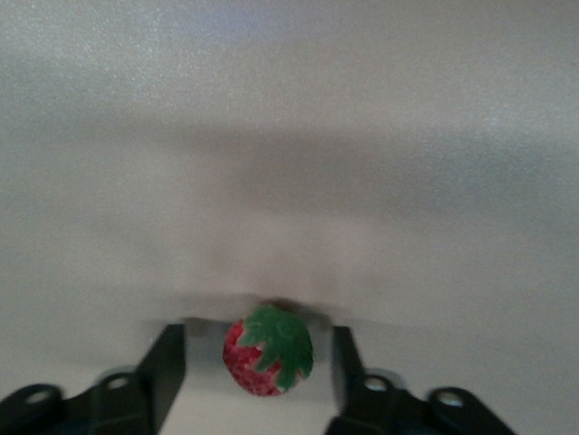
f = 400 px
[INFO] width of the strawberry at column 267, row 350: 0.031 m
[INFO] the strawberry at column 267, row 350 camera depth: 0.135 m
